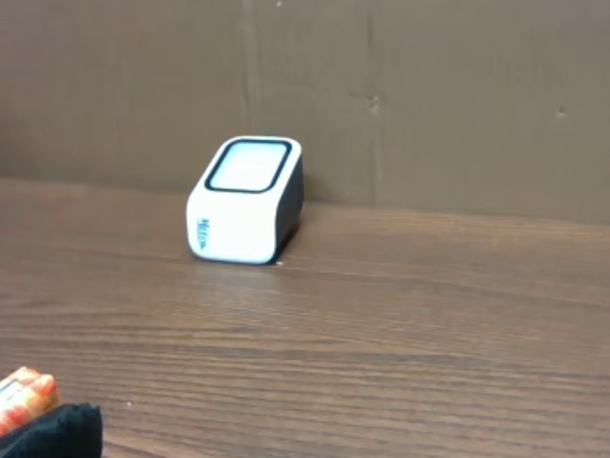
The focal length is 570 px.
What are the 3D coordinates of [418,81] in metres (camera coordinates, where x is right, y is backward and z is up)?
(0.119, -0.580, 0.154)

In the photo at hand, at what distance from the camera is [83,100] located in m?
0.75

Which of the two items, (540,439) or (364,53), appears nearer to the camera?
(540,439)

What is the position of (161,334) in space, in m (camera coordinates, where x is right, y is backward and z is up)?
(-0.109, -0.455, -0.082)

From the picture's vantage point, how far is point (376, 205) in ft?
2.16

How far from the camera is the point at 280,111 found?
25.70 inches

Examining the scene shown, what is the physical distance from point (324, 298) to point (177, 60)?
0.36m

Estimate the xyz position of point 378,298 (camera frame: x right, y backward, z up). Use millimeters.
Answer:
(63, -474, -58)

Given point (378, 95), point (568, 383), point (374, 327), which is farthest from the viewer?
point (378, 95)

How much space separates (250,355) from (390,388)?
108 millimetres

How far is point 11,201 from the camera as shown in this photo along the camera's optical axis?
2.459 ft

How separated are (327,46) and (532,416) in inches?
16.69

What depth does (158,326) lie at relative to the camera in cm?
46.5

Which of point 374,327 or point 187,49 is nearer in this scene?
point 374,327

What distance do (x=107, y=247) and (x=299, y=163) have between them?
21.5 centimetres

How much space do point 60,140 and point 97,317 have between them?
0.39 metres

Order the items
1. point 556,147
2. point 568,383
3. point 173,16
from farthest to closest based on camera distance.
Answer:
point 173,16 > point 556,147 > point 568,383

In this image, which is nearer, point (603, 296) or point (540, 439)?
point (540, 439)

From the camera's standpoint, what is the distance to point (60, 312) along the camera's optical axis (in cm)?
49.8

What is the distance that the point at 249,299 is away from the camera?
1.606 ft

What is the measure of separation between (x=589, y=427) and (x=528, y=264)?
0.671 feet

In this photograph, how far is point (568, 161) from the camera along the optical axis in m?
0.56

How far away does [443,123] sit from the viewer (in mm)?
589
